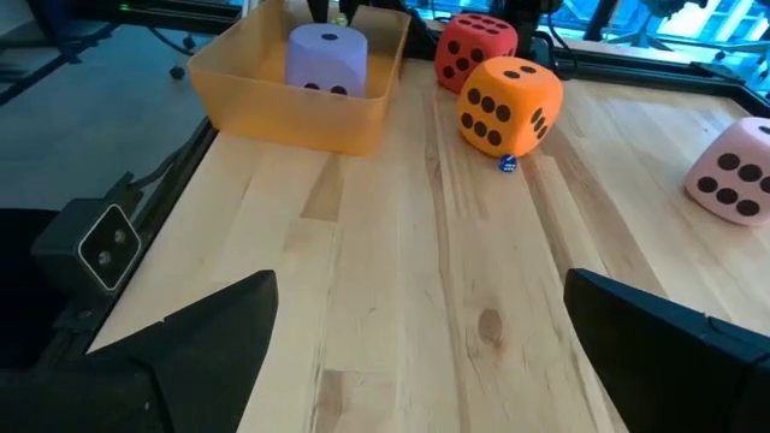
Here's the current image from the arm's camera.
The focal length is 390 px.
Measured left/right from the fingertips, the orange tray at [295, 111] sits 10 centimetres left.
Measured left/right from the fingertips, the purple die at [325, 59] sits 8 centimetres left.
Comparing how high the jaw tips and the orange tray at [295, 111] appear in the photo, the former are lower.
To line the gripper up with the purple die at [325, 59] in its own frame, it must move 6 centimetres up.
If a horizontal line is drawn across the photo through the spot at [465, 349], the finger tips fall above it.
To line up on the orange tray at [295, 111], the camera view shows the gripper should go up.
